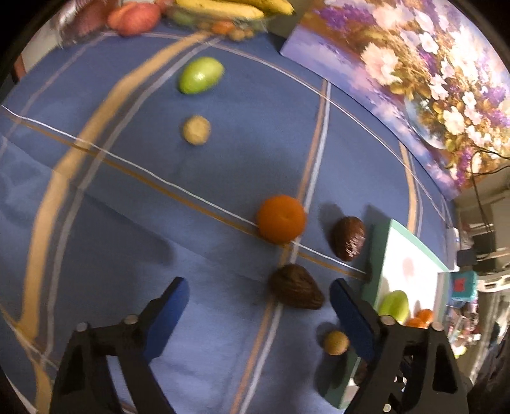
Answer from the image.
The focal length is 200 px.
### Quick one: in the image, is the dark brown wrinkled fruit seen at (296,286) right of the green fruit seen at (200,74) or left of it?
right

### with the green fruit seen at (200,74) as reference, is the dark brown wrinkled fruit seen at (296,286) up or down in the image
down

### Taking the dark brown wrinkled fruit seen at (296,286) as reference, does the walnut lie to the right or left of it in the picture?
left

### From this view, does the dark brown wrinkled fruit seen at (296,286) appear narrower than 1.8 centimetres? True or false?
false

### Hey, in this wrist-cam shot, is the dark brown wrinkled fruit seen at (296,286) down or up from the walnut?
down

